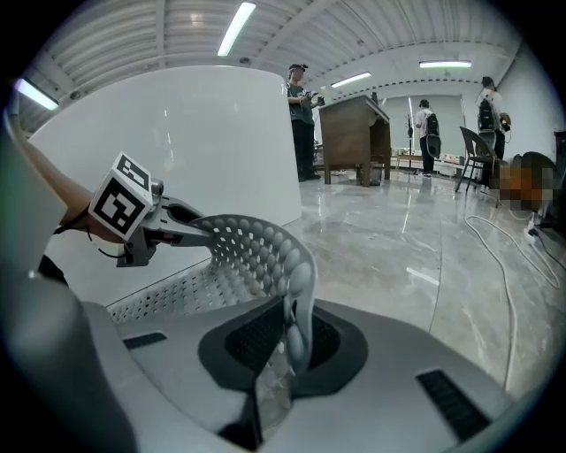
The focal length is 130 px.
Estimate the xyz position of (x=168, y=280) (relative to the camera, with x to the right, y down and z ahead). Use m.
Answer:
(-0.330, 0.146, 0.294)

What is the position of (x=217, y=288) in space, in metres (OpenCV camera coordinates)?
(-0.137, 0.124, 0.245)

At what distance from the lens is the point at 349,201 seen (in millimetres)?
694

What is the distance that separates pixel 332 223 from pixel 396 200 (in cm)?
51.3

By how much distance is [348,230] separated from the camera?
0.41m

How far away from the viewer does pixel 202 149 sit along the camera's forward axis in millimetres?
287

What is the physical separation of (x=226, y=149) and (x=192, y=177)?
0.12m

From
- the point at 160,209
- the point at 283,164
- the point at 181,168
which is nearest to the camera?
the point at 160,209

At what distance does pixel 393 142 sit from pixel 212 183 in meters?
5.50

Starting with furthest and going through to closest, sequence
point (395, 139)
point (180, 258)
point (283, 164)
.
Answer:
point (395, 139) → point (283, 164) → point (180, 258)

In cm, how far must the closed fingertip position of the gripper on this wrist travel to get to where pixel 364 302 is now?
17.9

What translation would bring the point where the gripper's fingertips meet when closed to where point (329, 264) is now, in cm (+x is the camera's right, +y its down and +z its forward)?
(11.0, 2.7, 18.2)

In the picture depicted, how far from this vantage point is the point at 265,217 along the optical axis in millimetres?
463

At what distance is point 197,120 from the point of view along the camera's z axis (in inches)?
9.89

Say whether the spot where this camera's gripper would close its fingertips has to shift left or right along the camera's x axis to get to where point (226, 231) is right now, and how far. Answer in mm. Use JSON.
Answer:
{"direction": "left", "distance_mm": 83}

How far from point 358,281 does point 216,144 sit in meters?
0.47

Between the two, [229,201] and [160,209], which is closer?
[160,209]

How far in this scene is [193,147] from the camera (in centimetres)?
27.1

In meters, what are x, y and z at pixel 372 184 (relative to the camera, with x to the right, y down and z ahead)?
(0.787, -0.395, 1.023)

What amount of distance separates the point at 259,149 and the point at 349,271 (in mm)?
422

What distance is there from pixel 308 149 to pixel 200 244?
6.280 feet

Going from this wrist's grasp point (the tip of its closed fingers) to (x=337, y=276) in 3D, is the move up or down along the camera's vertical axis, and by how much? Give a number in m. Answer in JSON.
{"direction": "down", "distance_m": 0.044}

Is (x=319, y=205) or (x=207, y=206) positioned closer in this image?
(x=207, y=206)

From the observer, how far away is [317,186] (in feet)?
4.09

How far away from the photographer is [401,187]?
0.93m

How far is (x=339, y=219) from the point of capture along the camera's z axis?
49.3 cm

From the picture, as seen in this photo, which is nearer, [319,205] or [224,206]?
[224,206]
